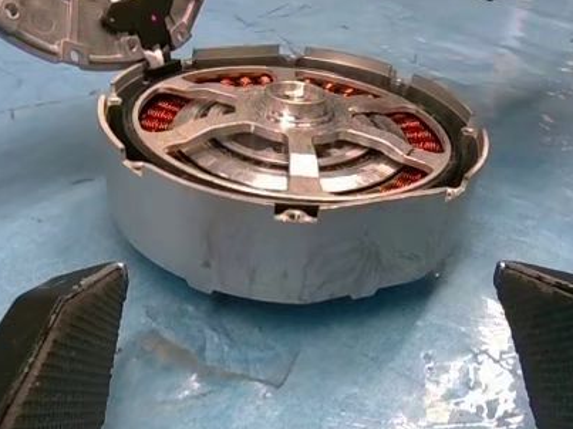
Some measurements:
the depth at the silver spoked rotor at column 295, row 131?
A: 78 mm
B: 134 mm
C: 232 mm
=> B
Depth reading at the spot at column 155, row 12?
A: 78 mm
B: 20 mm
C: 154 mm
D: 40 mm
=> C
Depth of the spot at column 14, row 101 from the viewer?
A: 203 mm
B: 45 mm
C: 434 mm
D: 95 mm
=> A
How far is the spot at column 538, row 362 from me, looking through this camera?
A: 90 mm
B: 407 mm
C: 191 mm
=> A
Figure out whether the spot at column 422, row 290 or the spot at column 297, row 353 is nearer the camera.
A: the spot at column 422, row 290
B: the spot at column 297, row 353
=> B
Work out how far the spot at column 313, row 147 is from the camera's viewpoint.
A: 132 mm
B: 69 mm
=> A
What's the camera's distance to the spot at column 363, row 250?
A: 114 mm
B: 251 mm
=> A
